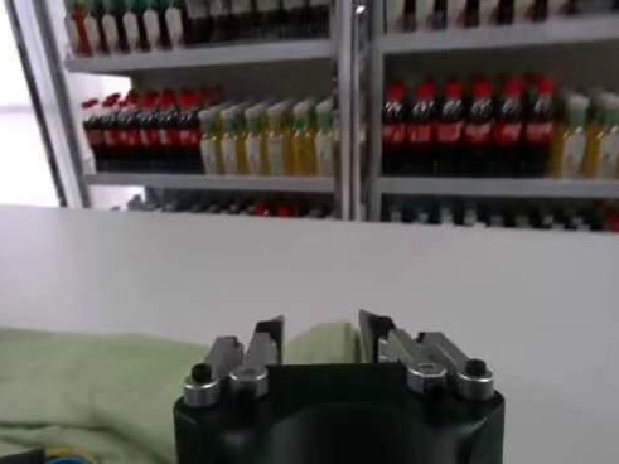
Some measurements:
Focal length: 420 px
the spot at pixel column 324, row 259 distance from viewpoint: 546 mm
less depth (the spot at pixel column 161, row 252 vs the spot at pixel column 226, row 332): the spot at pixel column 226, row 332
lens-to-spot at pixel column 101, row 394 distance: 316 mm
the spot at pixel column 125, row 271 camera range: 547 mm
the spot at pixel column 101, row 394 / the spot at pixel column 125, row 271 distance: 256 mm
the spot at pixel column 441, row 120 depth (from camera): 1058 mm
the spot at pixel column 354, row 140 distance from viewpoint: 1029 mm
